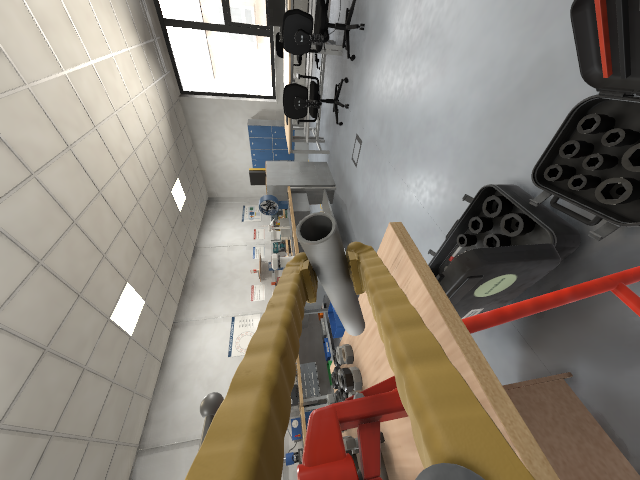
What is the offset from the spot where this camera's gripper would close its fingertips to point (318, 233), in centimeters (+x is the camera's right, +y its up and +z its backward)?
(-1.3, 3.4, 2.2)

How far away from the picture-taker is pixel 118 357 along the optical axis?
323.0cm

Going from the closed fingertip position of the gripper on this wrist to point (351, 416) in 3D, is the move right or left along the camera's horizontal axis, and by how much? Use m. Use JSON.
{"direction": "right", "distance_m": 0.031}

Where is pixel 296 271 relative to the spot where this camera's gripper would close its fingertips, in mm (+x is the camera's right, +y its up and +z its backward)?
(-32, 1, 29)

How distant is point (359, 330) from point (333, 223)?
0.231 m

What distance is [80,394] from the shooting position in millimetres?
2600

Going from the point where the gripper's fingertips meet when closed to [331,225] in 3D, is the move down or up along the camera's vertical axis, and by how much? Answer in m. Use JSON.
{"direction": "up", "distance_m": 0.041}

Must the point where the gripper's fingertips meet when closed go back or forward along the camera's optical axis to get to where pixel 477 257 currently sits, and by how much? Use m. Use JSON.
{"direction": "forward", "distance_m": 0.467}

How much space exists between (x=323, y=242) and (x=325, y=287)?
0.080 m

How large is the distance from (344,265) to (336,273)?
11 millimetres

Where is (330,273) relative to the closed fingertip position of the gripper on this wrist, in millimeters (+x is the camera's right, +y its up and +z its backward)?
(-2, -2, 24)

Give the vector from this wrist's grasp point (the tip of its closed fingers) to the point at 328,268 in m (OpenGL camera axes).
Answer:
(-0.004, 0.003, 0.030)

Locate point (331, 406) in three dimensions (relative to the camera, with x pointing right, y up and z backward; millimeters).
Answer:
(16, -228, -316)

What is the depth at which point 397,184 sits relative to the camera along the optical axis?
80.50 inches

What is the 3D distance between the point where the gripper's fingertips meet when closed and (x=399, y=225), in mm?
320

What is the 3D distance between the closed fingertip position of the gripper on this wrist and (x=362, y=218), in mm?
2751

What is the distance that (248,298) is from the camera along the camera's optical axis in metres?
5.480

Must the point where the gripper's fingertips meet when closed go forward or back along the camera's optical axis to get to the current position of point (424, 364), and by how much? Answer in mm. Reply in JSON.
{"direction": "back", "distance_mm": 153}

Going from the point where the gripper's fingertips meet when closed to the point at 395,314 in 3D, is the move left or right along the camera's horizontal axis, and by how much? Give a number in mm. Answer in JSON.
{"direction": "right", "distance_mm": 24}

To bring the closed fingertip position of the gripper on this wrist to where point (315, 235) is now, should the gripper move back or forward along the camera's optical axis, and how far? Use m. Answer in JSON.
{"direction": "back", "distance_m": 0.022}
